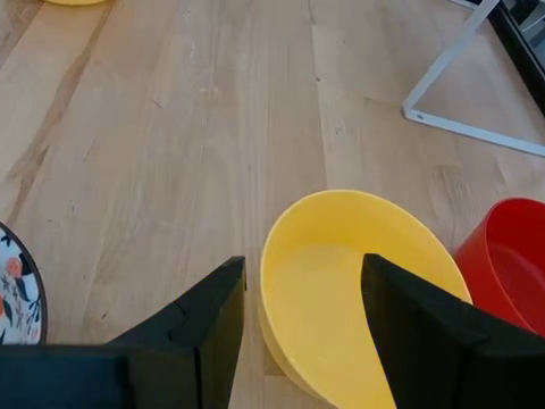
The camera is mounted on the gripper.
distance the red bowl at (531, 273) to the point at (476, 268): 10 cm
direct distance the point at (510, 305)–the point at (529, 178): 21 cm
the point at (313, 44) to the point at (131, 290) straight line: 30 cm
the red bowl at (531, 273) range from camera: 29 cm
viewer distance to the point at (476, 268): 23 cm
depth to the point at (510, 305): 21 cm
